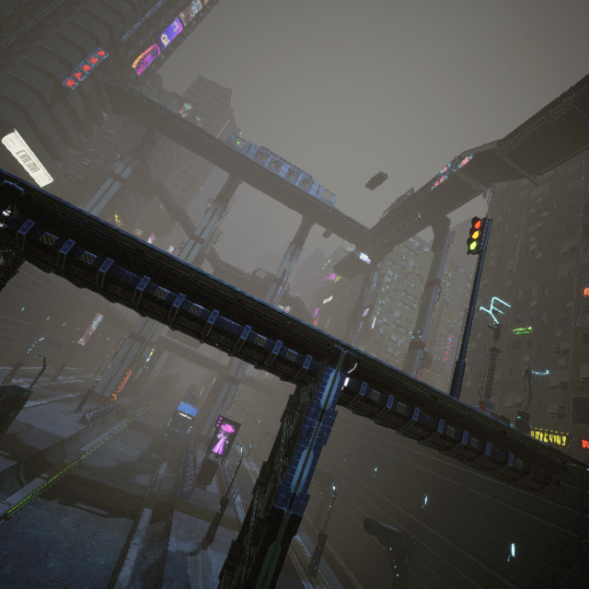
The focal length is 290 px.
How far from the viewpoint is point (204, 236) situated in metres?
49.6

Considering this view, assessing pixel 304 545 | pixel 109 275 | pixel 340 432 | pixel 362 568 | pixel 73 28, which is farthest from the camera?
pixel 73 28

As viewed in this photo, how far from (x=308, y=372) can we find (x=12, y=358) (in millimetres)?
46244

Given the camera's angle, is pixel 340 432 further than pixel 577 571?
Yes

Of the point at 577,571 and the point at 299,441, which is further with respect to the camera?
the point at 577,571

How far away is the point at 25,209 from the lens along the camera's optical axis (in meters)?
9.79

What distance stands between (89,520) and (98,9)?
202ft

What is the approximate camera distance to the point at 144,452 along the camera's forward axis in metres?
32.7

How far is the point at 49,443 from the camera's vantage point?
876 inches

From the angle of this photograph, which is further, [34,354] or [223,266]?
[223,266]

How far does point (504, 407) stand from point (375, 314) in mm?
39845

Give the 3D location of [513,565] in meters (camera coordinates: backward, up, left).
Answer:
(-14.40, -13.25, -10.69)

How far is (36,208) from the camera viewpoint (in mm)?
9797

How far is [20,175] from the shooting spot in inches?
1646

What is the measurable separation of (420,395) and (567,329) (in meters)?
25.8

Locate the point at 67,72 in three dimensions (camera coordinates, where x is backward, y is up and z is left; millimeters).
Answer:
(-39312, 29669, 30283)

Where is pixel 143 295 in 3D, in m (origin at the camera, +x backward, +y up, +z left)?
(-10.62, -0.05, 5.46)

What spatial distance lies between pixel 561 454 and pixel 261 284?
2138 inches

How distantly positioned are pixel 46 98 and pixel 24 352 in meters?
33.6

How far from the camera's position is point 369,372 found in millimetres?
12086

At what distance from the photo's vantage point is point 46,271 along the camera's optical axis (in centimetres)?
1162

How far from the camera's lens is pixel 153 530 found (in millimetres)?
18828

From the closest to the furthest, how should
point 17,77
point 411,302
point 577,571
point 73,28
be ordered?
point 577,571, point 17,77, point 73,28, point 411,302
